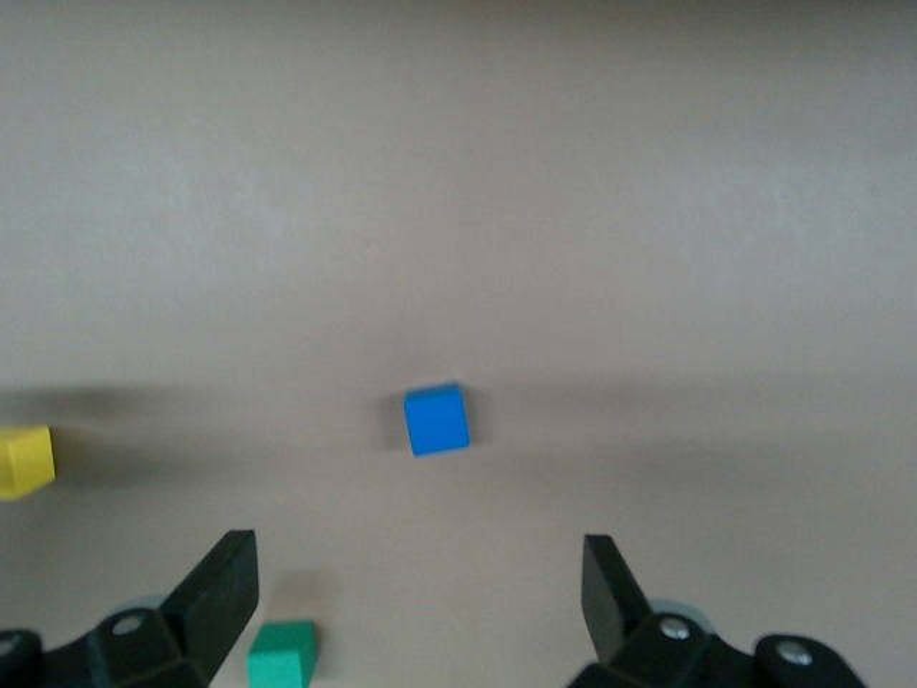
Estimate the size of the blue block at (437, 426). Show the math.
Actual size ≈ 5.4 cm
Opposite edges: (431, 389), (441, 451)
Size in the image = √((441 − 431)² + (451 − 389)²) = 63 px
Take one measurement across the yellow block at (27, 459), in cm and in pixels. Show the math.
Actual size ≈ 5.7 cm
Opposite edges: (27, 427), (27, 493)
Size in the image = 493 − 427 = 66 px
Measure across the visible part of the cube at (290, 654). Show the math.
Actual size ≈ 6.2 cm
Opposite edges: (248, 654), (315, 654)
Size in the image = 315 − 248 = 67 px
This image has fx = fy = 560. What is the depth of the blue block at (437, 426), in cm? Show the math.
Distance = focal length × actual size ÷ size in the image = 560 × 5.4 ÷ 63 = 48.0 cm
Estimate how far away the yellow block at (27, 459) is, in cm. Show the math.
Distance = focal length × actual size ÷ size in the image = 560 × 5.7 ÷ 66 = 48.4 cm
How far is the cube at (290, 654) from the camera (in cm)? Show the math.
Distance = focal length × actual size ÷ size in the image = 560 × 6.2 ÷ 67 = 51.8 cm
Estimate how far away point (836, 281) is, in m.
0.53
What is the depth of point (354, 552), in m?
0.54
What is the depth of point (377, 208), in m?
0.49
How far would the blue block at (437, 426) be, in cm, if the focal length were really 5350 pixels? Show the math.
Distance = focal length × actual size ÷ size in the image = 5350 × 5.4 ÷ 63 = 458.6 cm
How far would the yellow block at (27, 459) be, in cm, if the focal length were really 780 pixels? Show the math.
Distance = focal length × actual size ÷ size in the image = 780 × 5.7 ÷ 66 = 67.4 cm
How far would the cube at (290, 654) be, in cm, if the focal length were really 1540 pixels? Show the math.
Distance = focal length × actual size ÷ size in the image = 1540 × 6.2 ÷ 67 = 142.5 cm
